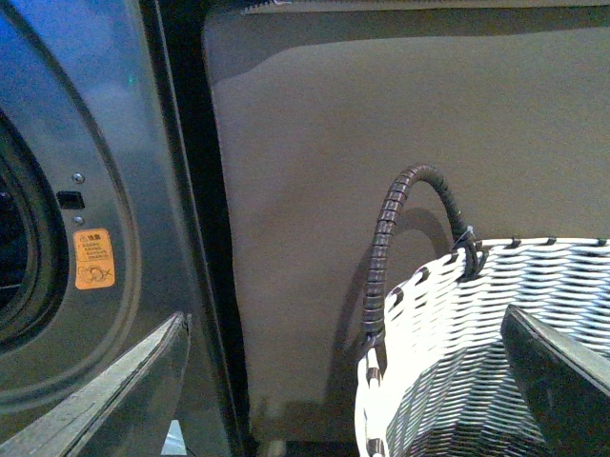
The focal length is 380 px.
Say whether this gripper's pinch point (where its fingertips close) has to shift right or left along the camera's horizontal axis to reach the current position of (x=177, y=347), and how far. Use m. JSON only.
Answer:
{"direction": "left", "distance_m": 0.040}

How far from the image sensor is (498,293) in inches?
12.97

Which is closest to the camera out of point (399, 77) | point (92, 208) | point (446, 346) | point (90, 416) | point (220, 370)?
point (90, 416)

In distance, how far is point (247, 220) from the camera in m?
0.326

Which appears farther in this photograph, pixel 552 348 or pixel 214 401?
pixel 214 401

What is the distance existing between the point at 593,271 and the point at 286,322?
27.8 centimetres

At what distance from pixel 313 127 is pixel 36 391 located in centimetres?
41.7

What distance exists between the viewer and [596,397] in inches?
2.85

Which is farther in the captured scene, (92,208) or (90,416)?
(92,208)

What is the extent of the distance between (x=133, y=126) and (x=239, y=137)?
0.075m

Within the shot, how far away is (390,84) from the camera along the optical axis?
0.267 m

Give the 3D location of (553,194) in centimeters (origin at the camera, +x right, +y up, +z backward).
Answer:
(20.0, 3.1, -30.4)

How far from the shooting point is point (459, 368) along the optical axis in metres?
0.375

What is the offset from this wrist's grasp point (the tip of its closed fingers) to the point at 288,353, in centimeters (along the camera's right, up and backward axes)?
(-2.6, -10.5, -30.0)

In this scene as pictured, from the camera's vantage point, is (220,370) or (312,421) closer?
(220,370)

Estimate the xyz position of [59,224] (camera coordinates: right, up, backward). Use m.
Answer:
(-0.210, 0.008, -0.322)

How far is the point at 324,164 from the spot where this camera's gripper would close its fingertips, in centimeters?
21.1

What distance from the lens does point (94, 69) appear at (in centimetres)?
24.7

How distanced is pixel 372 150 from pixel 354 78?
0.180ft

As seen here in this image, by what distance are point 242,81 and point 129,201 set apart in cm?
12.9

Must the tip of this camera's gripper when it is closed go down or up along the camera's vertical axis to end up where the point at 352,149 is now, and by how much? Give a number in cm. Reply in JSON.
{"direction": "up", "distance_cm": 8.6}

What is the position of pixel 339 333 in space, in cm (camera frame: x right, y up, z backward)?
(3.5, -10.2, -38.3)

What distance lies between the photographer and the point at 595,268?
0.322m

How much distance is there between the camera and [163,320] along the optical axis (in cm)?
35.8

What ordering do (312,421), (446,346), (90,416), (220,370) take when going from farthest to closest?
1. (312,421)
2. (220,370)
3. (446,346)
4. (90,416)

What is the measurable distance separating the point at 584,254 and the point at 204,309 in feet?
1.112

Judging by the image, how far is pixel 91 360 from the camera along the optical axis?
38.6 centimetres
